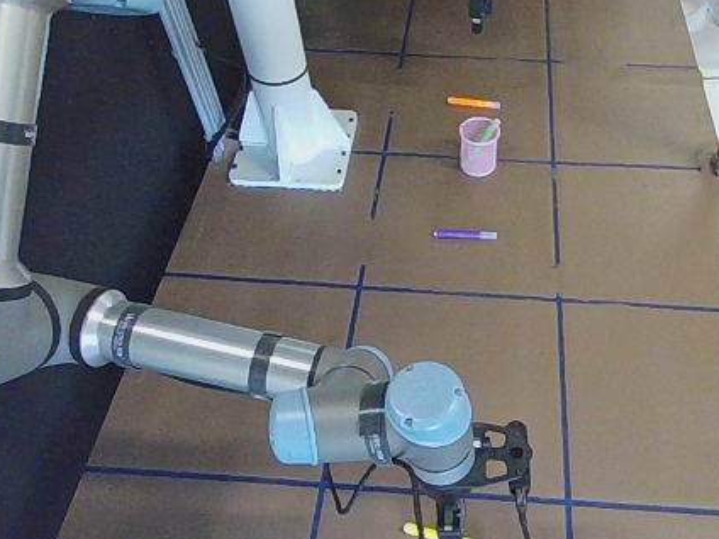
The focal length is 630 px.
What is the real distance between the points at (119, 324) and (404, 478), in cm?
50.6
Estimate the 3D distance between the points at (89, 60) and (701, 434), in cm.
124.2
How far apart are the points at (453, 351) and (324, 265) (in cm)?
33.5
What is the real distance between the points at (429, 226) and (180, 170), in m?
0.660
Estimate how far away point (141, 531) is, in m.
0.982
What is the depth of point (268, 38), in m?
1.189
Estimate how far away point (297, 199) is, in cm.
139.7
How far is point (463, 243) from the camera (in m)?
1.323
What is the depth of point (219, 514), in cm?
99.6
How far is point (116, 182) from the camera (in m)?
1.225
